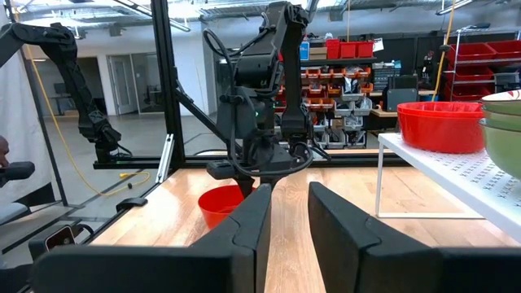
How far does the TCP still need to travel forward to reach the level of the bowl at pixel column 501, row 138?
9.8 centimeters
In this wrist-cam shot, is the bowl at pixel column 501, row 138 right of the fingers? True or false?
true
